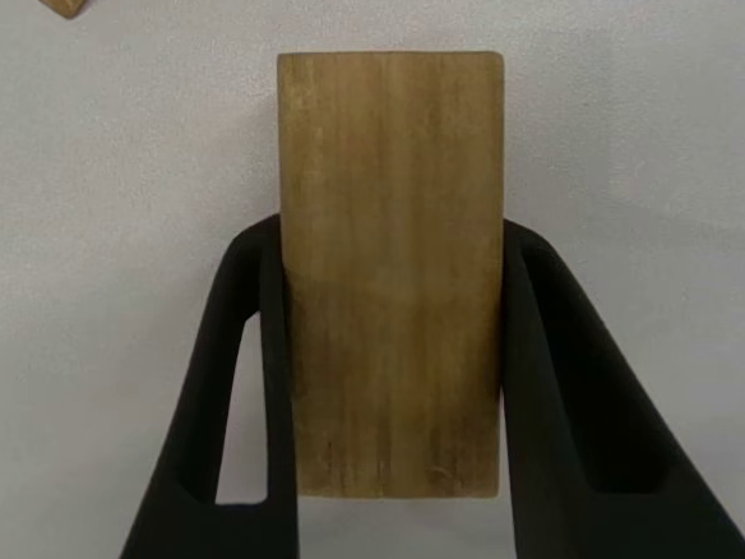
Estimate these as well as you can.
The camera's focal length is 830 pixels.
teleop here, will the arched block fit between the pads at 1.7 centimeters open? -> no
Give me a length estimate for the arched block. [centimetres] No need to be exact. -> 6 centimeters
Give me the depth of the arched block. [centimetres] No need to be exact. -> 10 centimeters
